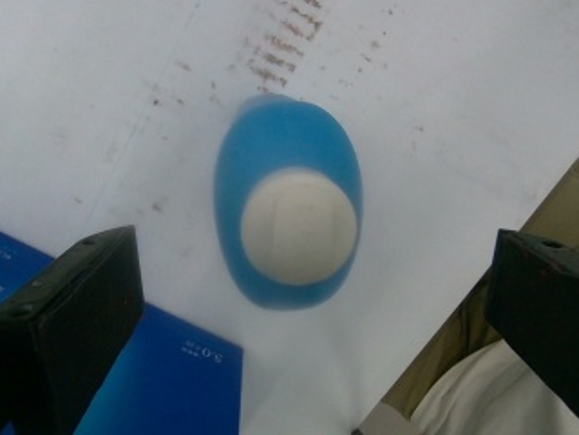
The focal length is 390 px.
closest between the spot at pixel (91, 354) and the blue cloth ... Not in frame
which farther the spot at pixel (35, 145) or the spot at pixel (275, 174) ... The spot at pixel (35, 145)
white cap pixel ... (299, 225)
